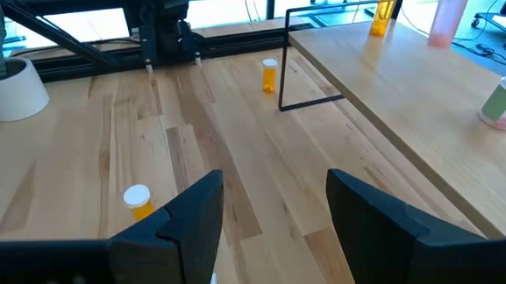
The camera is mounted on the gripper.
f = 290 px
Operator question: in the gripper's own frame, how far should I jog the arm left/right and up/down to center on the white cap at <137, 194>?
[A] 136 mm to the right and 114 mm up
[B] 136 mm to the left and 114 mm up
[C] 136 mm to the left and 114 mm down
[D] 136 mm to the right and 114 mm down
[C]
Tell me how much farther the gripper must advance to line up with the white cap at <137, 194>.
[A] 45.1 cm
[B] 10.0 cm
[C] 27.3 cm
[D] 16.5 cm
[D]
